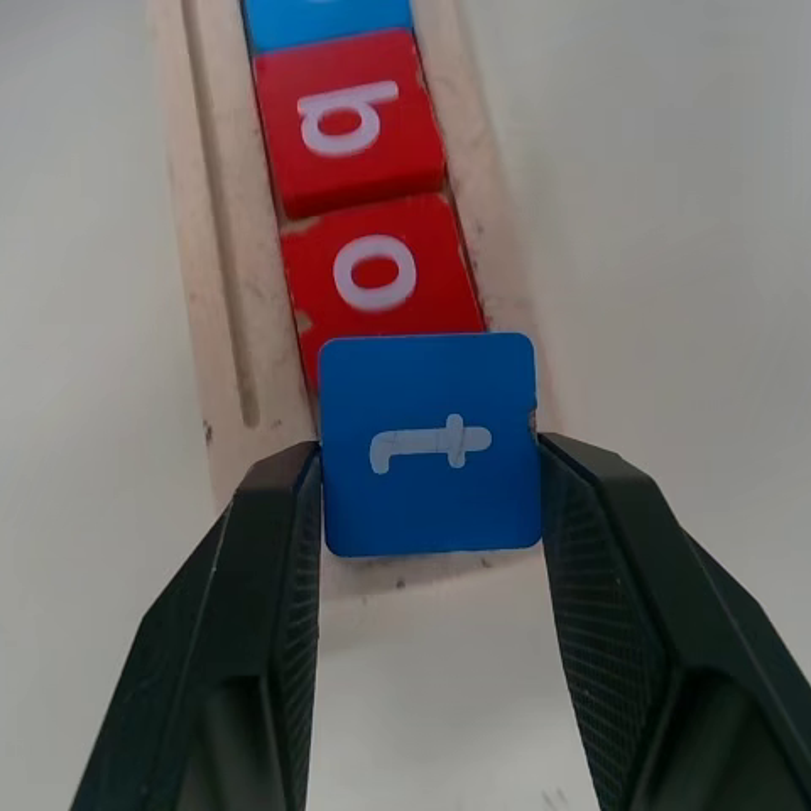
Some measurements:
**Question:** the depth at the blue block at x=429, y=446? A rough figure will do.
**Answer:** 9 cm

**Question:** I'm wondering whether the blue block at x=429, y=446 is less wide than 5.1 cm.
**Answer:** Yep

